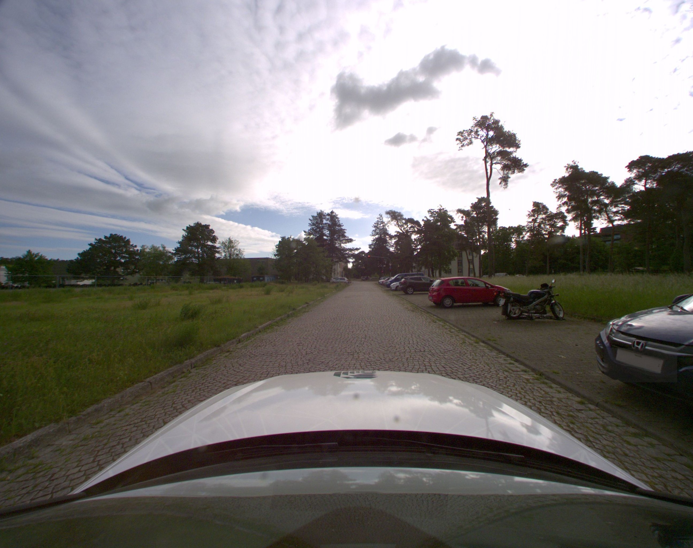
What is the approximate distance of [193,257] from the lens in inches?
2873

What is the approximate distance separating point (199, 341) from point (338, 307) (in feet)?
27.1

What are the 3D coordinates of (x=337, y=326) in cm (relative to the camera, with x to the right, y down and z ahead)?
(-45, 168, 820)

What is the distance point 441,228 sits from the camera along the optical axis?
65.1 meters

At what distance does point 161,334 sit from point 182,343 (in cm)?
63

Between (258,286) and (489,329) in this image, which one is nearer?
(489,329)

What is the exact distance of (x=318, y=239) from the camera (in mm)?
76177

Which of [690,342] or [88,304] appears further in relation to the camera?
[88,304]

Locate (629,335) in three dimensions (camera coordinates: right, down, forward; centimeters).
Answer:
(329, 73, 307)

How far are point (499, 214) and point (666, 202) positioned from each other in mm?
24115

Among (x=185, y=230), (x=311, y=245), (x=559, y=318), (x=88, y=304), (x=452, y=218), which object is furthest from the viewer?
(x=185, y=230)

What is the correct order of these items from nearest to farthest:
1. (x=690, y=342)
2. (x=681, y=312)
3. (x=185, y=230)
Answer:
(x=690, y=342) < (x=681, y=312) < (x=185, y=230)

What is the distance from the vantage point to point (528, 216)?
72755 millimetres

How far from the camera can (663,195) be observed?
37.7 meters

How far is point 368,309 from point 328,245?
209ft

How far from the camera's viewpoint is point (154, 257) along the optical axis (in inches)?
3137

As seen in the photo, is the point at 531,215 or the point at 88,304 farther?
the point at 531,215

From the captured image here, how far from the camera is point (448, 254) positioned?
65.0m

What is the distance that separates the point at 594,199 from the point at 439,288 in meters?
51.4

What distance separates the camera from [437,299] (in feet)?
41.0

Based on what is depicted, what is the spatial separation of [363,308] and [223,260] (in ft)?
241

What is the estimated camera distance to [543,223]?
70.6m

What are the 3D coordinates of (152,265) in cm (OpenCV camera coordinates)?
(-6134, -213, 7986)
